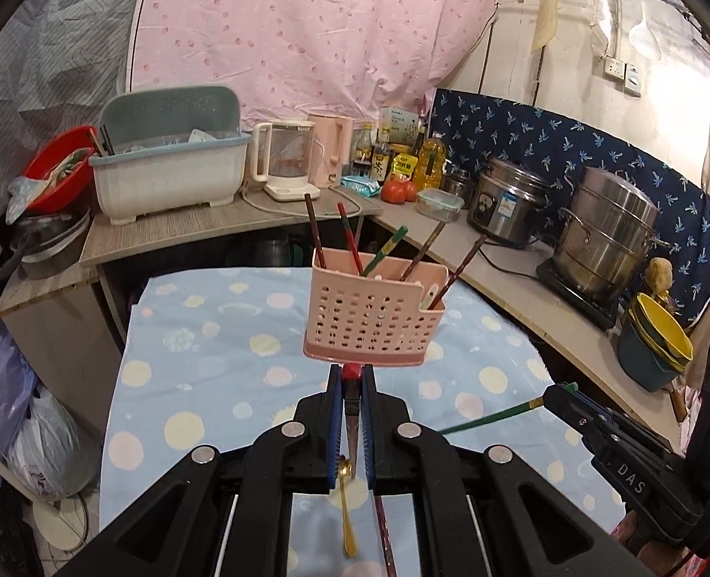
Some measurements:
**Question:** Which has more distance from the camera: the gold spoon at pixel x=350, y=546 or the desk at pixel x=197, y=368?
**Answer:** Probably the desk.

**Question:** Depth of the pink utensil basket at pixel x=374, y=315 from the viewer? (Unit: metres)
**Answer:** Approximately 0.378m.

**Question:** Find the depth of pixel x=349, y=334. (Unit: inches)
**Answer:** 15.6in or so.

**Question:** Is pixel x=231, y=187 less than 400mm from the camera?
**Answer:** no

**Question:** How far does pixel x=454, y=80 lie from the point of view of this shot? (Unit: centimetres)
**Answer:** I'd estimate 114.5cm.

